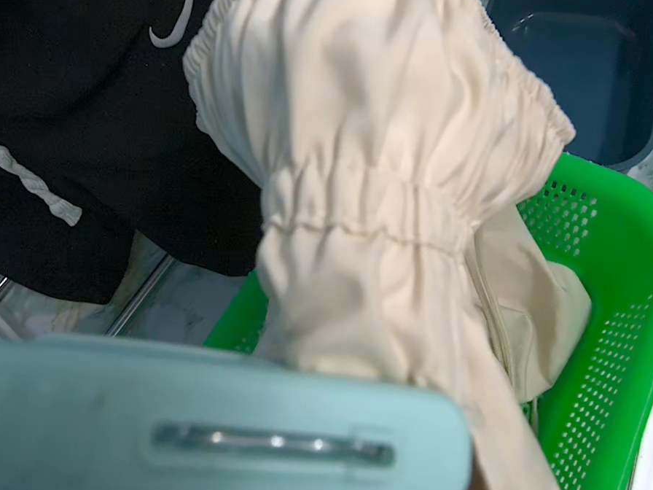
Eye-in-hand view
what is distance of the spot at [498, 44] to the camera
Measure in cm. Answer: 9.4cm.
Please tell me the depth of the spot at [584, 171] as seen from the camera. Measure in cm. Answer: 36.5cm.
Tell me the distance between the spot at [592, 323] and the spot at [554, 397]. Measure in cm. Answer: 6.2cm.
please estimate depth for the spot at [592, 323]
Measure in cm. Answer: 39.7cm.
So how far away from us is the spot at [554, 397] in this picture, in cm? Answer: 39.3cm.
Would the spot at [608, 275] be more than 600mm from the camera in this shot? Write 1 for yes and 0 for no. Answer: 0
